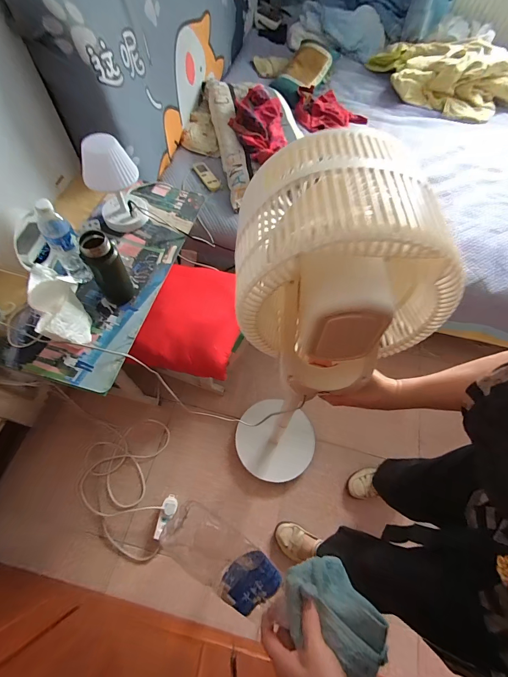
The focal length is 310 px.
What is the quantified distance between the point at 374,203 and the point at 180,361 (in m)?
0.711

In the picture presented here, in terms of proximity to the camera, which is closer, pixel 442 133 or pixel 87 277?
pixel 87 277

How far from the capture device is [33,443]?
106.0 cm

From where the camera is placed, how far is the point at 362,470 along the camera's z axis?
3.674 ft

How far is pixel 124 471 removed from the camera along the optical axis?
1.089m

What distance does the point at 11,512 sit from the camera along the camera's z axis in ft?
3.158

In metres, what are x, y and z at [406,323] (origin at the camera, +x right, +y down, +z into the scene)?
(0.188, -0.019, 0.379)

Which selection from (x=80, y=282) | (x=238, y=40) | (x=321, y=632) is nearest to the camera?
(x=321, y=632)

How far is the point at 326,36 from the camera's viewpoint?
1.602 metres

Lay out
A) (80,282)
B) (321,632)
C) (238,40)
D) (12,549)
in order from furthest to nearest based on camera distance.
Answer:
(238,40)
(12,549)
(80,282)
(321,632)

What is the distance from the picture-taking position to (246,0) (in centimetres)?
156.6

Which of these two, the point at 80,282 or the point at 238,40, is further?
the point at 238,40

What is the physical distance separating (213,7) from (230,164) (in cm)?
73.1

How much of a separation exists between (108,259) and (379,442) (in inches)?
43.82

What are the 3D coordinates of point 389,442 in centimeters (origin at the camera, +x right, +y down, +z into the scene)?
(52.2, 40.2, 118.3)

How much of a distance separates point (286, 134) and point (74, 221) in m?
0.809

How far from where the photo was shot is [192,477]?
109.1cm

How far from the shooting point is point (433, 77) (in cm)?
143.7

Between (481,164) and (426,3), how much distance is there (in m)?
0.925

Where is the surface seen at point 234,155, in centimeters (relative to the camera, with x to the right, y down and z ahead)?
(-7.2, -67.6, 113.6)

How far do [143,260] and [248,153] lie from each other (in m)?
0.608

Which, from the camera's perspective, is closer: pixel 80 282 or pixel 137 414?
pixel 80 282

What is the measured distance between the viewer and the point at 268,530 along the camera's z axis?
1.026 m
